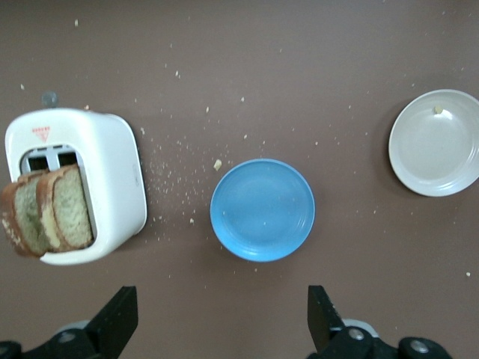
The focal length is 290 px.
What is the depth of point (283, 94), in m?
0.545
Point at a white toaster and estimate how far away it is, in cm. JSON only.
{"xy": [113, 175], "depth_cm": 42.7}
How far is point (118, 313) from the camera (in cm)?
12.8
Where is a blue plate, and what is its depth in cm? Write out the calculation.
Pixel: (262, 209)
Opposite edges: (225, 247), (300, 173)
Span in the image = √((300 − 225)² + (247 − 173)²) = 105 px
True span ≈ 20.1 cm
Distance = focal length × true span ÷ span in the image = 290 × 20.1 ÷ 105 = 55.5 cm
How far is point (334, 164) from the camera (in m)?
0.563
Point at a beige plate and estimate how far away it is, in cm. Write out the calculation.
Pixel: (437, 142)
Opposite edges: (433, 90), (433, 197)
Span in the image = 197 − 90 = 107 px
True span ≈ 19.9 cm
Distance = focal length × true span ÷ span in the image = 290 × 19.9 ÷ 107 = 53.9 cm
